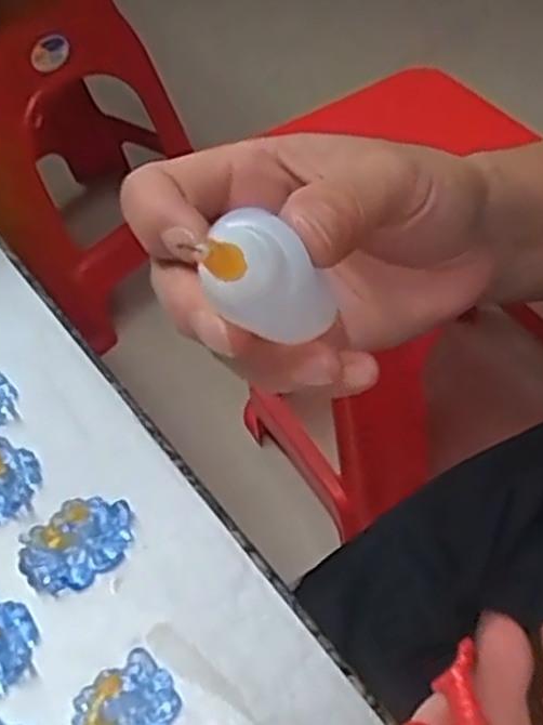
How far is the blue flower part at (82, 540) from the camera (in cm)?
27.7
